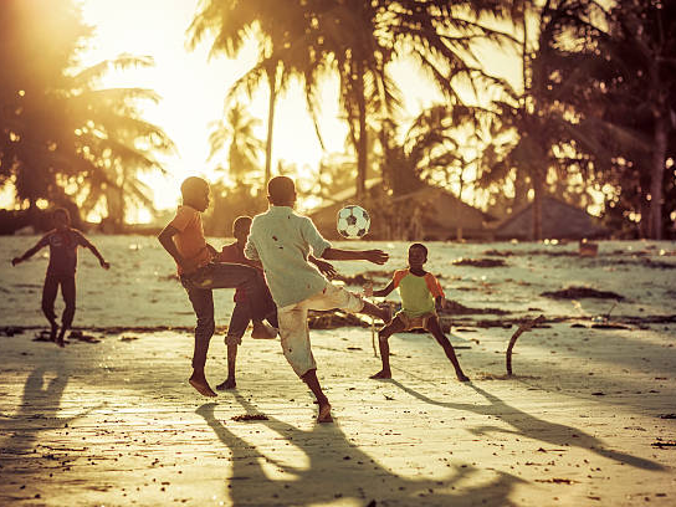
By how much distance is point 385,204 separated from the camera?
28.7 m

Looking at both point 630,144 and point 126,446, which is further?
point 630,144

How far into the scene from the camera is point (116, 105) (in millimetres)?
29593

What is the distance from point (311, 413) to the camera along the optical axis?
626 centimetres

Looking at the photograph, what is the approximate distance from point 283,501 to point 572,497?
4.38ft

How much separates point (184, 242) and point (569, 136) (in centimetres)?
2766

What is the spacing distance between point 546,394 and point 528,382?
2.62ft

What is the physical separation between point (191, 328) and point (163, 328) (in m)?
0.44

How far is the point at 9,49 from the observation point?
27006 mm

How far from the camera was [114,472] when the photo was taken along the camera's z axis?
4.37 meters

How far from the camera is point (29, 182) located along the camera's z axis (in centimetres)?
2700

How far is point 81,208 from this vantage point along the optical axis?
47638 millimetres

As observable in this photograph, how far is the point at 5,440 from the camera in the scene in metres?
5.10

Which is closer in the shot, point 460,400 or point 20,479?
point 20,479

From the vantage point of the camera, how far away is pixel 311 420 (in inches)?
234

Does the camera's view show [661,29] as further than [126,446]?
Yes

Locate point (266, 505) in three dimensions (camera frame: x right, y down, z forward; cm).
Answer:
(-32, 113, 382)

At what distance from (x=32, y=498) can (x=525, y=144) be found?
28611mm

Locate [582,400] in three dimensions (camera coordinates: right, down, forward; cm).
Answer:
(196, 118, 685)

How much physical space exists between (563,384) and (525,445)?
2.86 m

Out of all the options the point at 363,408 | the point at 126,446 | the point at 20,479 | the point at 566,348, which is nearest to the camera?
the point at 20,479

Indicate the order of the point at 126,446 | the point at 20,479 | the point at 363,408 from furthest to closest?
the point at 363,408 > the point at 126,446 > the point at 20,479

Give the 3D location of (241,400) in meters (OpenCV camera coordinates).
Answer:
(-0.78, 1.19, 6.85)
